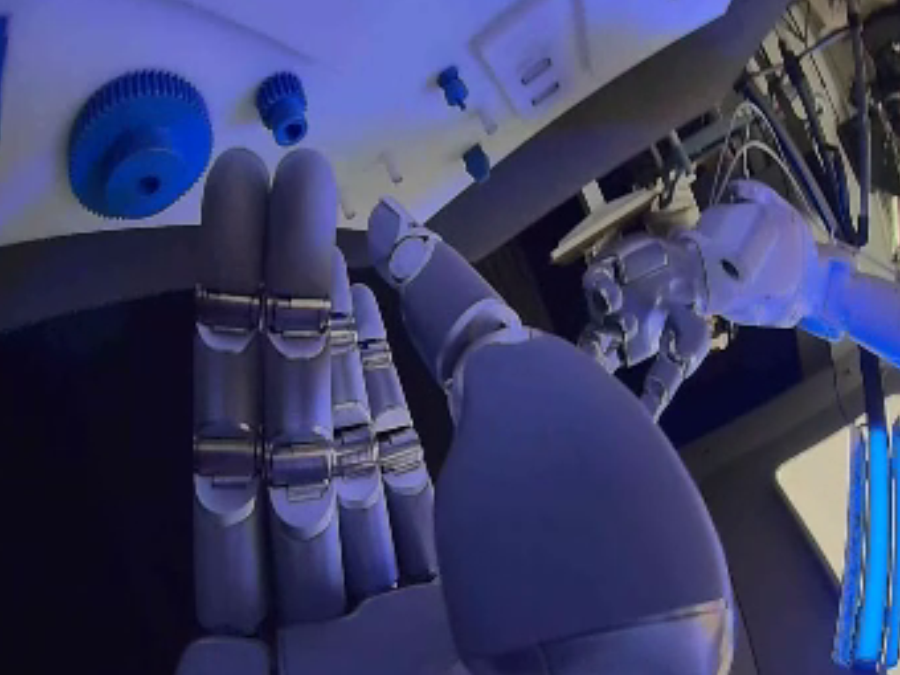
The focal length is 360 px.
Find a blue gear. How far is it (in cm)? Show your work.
Location: (281, 101)
Endpoints: (281, 72), (281, 144)
Size in pixels = 144 - 72 = 72 px
Physical size ≈ 2.5 cm
Distance = focal length × physical size / size in pixels = 360 × 2.5 / 72 = 12.5 cm
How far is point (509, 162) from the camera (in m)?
0.355
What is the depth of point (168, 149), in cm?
9.2
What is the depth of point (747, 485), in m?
1.820
